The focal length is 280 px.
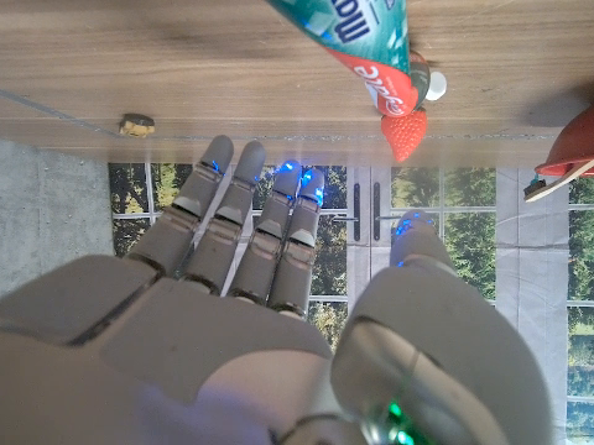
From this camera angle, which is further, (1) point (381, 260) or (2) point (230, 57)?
(1) point (381, 260)

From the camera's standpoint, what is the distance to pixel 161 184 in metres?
0.693

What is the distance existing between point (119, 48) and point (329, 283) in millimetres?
577

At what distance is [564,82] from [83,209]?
81.2 cm

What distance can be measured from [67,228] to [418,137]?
2.292ft

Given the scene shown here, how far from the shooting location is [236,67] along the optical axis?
20.6 cm

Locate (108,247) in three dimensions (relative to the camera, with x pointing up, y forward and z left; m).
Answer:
(-0.062, 0.702, 0.494)

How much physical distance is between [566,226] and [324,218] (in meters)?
0.526

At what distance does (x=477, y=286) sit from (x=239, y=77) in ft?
2.181

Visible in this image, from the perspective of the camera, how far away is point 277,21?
0.156m

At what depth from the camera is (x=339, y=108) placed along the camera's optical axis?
28.4 cm

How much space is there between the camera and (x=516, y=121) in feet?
1.051

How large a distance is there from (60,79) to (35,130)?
0.240m

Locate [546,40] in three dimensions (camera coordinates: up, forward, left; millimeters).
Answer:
(100, 173, -147)

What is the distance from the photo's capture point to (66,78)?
0.227 m

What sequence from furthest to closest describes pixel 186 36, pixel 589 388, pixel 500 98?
pixel 589 388 > pixel 500 98 > pixel 186 36

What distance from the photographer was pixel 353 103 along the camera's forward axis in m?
0.271

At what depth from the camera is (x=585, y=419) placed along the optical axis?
0.630 metres

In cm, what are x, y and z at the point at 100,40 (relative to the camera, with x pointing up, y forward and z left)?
(10.7, 17.4, 12.5)

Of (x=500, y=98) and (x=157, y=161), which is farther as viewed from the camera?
(x=157, y=161)

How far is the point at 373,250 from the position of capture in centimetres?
65.5

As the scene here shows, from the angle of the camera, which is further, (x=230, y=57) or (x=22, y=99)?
(x=22, y=99)

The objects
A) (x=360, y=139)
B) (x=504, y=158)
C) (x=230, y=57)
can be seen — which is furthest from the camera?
(x=504, y=158)
